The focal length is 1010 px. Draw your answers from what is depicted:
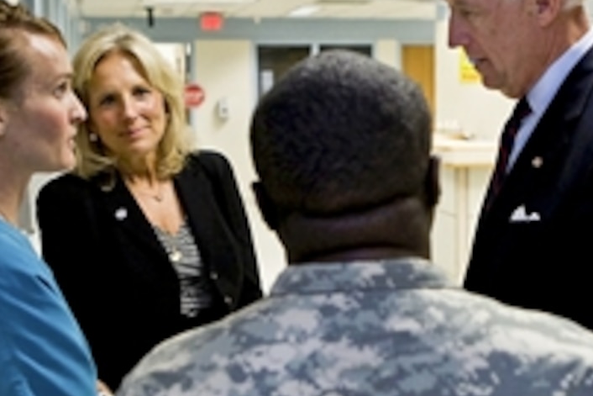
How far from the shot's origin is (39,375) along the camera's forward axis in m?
1.21

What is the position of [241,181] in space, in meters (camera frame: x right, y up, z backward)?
(-0.76, 0.23, -13.99)

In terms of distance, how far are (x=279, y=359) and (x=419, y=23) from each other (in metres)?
14.5

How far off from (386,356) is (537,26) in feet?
3.45

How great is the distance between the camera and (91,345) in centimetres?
202

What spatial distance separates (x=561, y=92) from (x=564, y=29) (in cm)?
13

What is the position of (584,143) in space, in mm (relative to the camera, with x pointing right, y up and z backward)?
(436, 83, -1539)

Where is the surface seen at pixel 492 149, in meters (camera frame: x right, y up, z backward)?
(1.34, 0.33, -6.94)

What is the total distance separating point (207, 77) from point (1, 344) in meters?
13.9

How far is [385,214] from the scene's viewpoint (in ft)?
2.69

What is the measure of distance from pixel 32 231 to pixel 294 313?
3404 millimetres

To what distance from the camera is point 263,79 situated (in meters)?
15.5

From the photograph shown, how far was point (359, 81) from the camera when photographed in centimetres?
81

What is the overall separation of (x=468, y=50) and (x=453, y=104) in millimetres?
6729

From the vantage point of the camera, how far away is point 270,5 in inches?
494

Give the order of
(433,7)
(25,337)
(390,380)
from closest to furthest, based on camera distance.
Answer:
(390,380) → (25,337) → (433,7)

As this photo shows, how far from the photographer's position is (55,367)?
123cm

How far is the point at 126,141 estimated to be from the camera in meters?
2.12

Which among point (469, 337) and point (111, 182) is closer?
point (469, 337)

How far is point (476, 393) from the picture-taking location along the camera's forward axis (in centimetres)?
79

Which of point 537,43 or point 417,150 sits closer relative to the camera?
point 417,150

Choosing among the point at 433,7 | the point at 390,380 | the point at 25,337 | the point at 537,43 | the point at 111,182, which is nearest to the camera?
the point at 390,380
